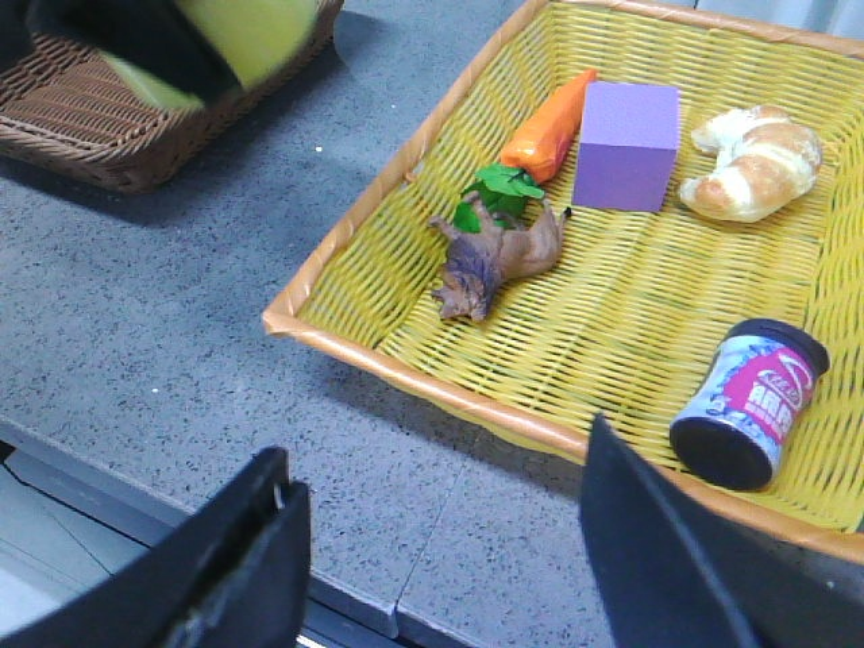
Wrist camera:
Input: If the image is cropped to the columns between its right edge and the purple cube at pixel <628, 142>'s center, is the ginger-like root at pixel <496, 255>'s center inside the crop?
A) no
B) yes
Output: A) no
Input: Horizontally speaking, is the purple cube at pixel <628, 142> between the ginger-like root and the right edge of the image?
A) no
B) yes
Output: B) yes
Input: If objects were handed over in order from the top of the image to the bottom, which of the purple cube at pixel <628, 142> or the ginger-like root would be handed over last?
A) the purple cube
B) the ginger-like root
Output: B) the ginger-like root
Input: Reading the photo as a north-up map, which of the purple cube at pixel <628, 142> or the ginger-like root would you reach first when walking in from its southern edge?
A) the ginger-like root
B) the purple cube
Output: A) the ginger-like root
